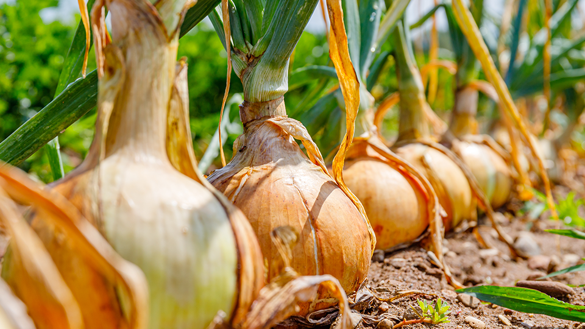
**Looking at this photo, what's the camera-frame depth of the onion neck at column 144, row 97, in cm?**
25.3 centimetres.

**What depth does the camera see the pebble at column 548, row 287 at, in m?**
0.402 metres.

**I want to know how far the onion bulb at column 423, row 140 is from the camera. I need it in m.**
0.569 metres.

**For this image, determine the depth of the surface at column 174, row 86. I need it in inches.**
10.4 inches.

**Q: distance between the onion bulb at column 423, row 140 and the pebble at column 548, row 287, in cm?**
19.9 centimetres.

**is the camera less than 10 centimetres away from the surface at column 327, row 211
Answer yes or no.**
No.

